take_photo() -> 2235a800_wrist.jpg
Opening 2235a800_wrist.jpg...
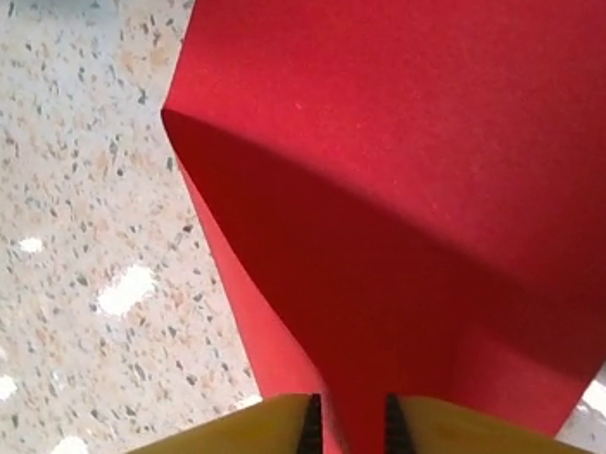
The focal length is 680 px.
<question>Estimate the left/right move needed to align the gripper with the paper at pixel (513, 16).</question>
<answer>right by 0.9 in</answer>
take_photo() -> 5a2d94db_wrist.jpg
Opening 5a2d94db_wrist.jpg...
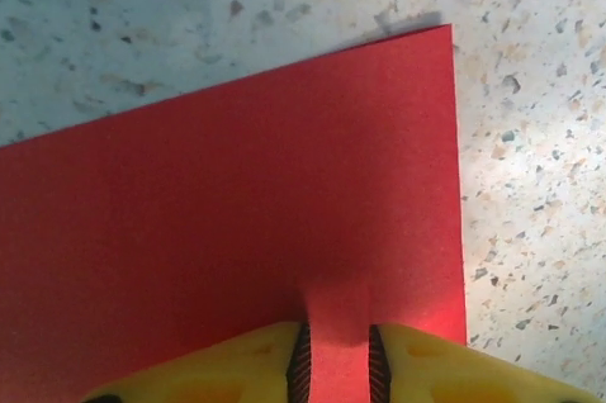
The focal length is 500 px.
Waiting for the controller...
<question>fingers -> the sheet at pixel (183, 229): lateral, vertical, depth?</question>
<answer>left by 0.9 in; up by 1.2 in; back by 0.3 in</answer>
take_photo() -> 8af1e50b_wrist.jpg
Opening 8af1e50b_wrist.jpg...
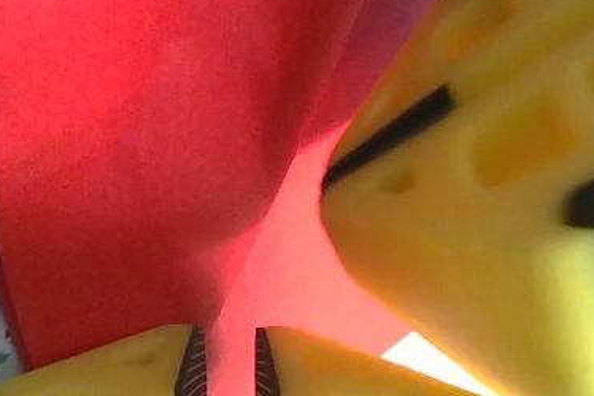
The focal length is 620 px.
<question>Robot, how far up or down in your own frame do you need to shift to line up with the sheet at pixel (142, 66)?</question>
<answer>up by 1.7 in</answer>
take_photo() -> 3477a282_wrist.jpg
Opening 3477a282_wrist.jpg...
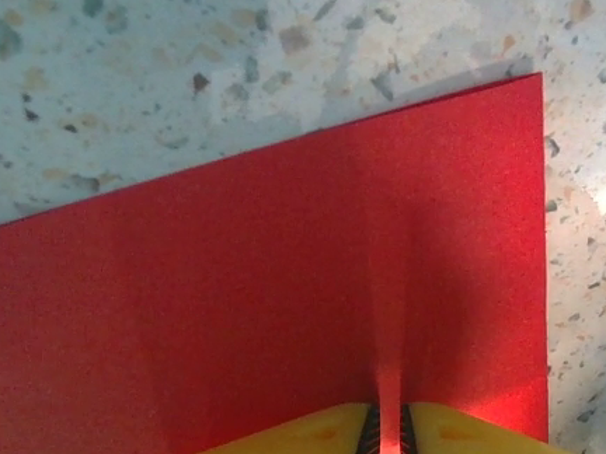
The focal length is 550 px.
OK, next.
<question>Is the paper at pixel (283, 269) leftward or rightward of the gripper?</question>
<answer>left</answer>
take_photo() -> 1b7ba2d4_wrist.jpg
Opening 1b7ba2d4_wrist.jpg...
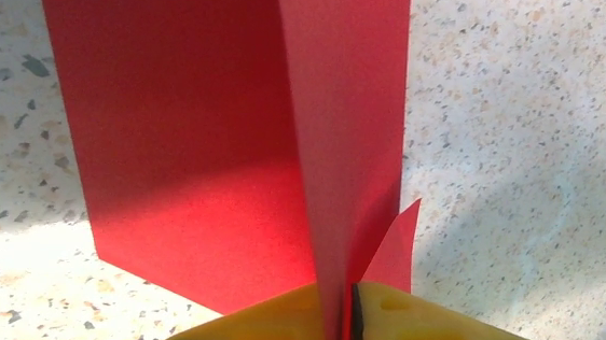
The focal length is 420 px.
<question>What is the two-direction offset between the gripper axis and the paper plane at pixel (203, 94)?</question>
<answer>left by 1.3 in; up by 1.6 in</answer>
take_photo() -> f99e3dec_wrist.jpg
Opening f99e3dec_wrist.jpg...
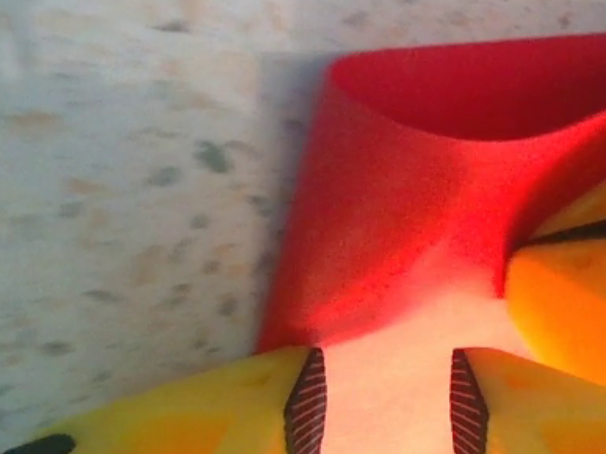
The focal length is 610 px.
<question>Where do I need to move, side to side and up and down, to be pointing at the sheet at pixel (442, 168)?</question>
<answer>right by 0.3 in; up by 1.2 in</answer>
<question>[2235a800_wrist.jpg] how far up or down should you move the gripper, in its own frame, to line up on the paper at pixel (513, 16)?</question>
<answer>up by 1.9 in</answer>
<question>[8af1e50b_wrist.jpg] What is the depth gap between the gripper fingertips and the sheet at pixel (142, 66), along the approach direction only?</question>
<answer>0.2 in</answer>
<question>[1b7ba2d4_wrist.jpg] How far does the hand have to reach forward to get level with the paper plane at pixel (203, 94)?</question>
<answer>0.9 in</answer>
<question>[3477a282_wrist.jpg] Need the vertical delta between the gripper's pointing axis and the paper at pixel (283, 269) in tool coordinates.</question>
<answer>up by 1.4 in</answer>
